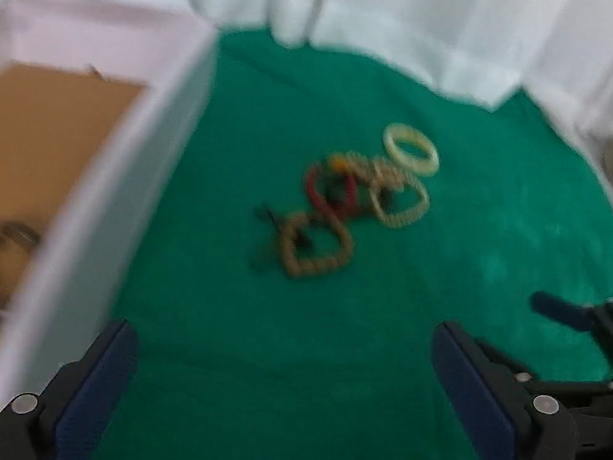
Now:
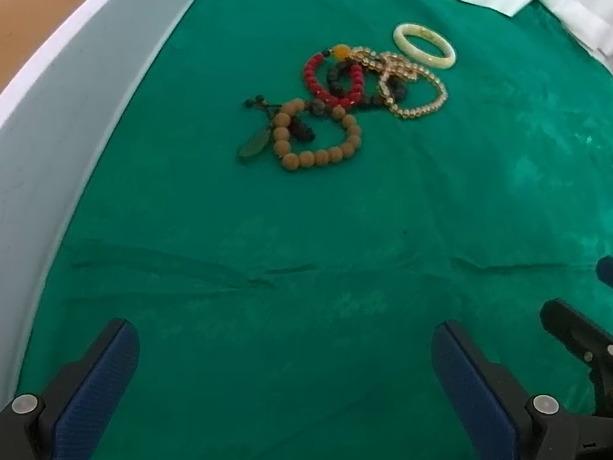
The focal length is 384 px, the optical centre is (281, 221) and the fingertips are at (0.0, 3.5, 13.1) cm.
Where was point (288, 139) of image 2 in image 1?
[292, 250]
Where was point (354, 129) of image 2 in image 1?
[348, 240]
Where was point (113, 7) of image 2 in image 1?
[143, 112]
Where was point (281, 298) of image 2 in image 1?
[286, 386]
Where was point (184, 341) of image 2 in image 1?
[208, 417]
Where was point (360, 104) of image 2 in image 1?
[353, 214]
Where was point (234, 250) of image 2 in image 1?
[249, 347]
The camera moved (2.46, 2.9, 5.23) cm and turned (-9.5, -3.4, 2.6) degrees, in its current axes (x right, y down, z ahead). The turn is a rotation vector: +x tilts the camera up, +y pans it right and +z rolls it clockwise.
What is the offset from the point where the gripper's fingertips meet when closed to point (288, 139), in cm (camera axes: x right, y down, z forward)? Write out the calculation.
Match in image 1: (292, 250)
Lens distortion: small
Without the rotation = (292, 250) rotated by (9.5, 3.4, -2.6) degrees = (315, 185)
Parallax in y = 185 − 139 = 46 px
Pixels from centre = 185 − 221 = -36 px
Depth = (focal length × move down − pixels from centre × move ahead) / parallax = (384 × 2.9 − (-36) × 5.23) / 46 = (1113.6 − (-188.28)) / 46 = 1301.88 / 46 = 28.3 cm
Right of the camera = (x − centre x) × depth / focal length = (288 − 281) × 28.3 / 384 = 0.5 cm
Down from the camera = (y − centre y) × depth / focal length = (139 − 221) × 28.3 / 384 = -6.0 cm
Offset = (right, down, depth) − fingertips = (0.5, -6.0, 28.3) − (0.0, 3.5, 13.1) = (0.5, -9.5, 15.2) cm
Between the fingers? no
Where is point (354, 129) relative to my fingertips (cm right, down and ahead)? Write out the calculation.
Match in image 1: (348, 240)
Lens distortion: too large to triangulate
Depth by eye ≈ 29.2 cm
Right of the camera ≈ 5.7 cm
Down from the camera ≈ -7.2 cm
Offset = (right, down, depth) − fingertips = (5.7, -7.2, 29.2) − (0.0, 3.5, 13.1) = (5.7, -10.7, 16.1) cm
Between the fingers? no
